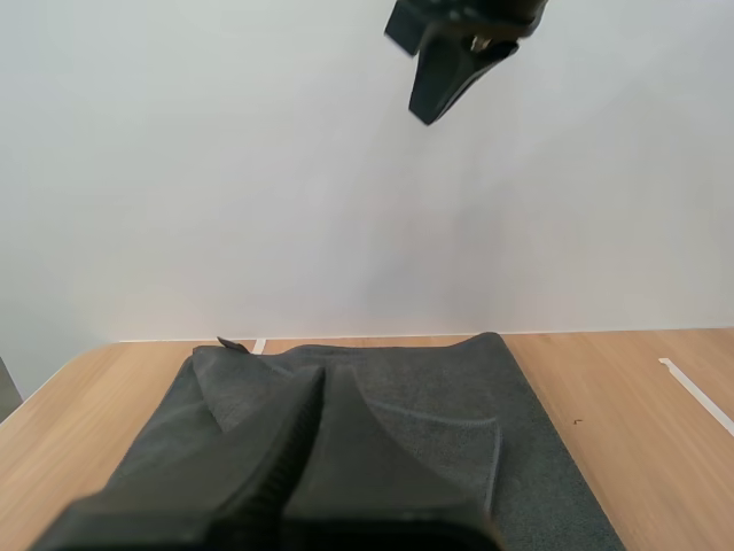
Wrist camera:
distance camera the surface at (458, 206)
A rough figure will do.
47cm.

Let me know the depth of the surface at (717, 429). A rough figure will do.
38cm.

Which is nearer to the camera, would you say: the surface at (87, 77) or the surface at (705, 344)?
The surface at (87, 77).

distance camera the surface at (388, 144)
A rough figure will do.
44cm.

